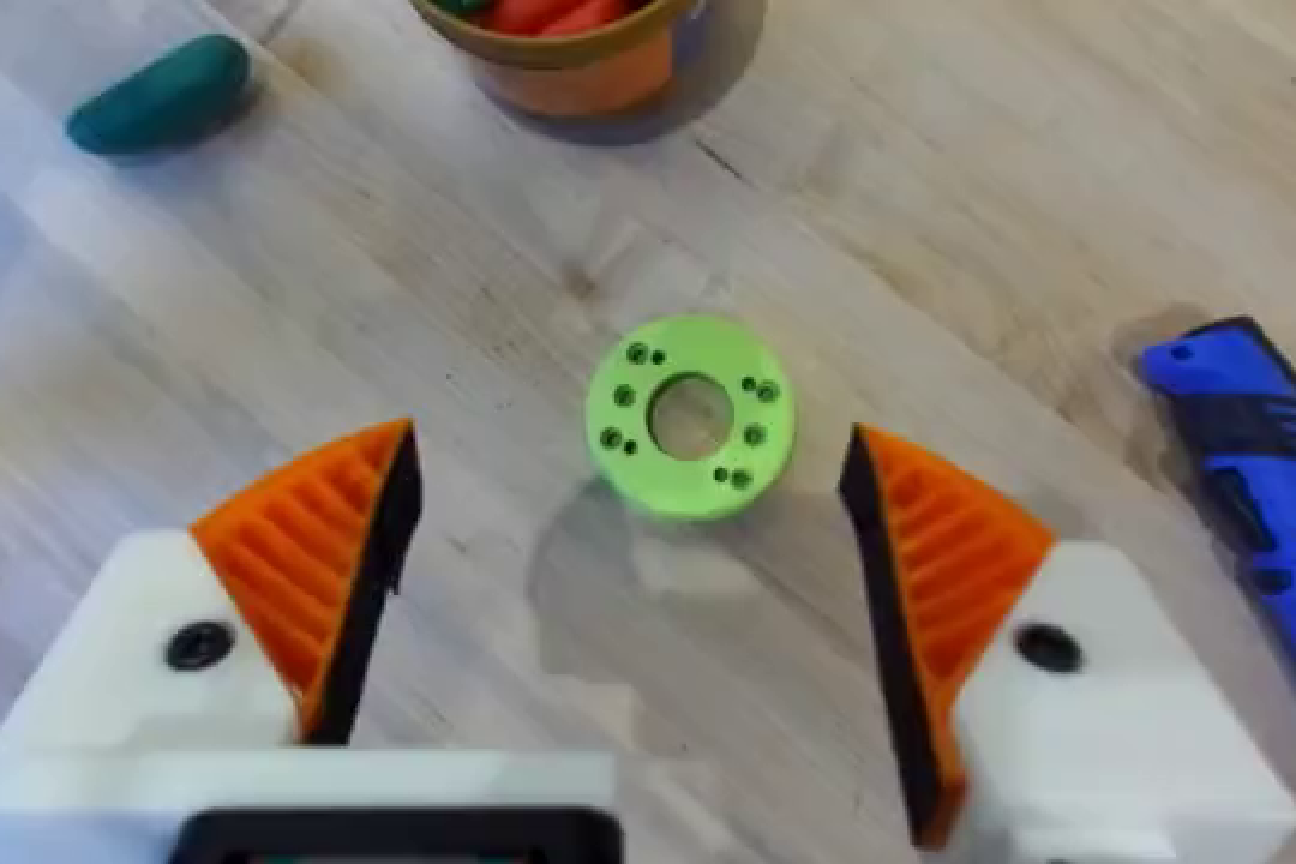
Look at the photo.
How wide is the bright-green disc at (x=692, y=414) from the gripper's point of view? -> about 87 millimeters
dist the blue screwdriver at (x=1254, y=452) to the bright-green disc at (x=692, y=414)? -> about 218 millimeters
i need the depth for the blue screwdriver at (x=1254, y=452) -> about 337 millimeters
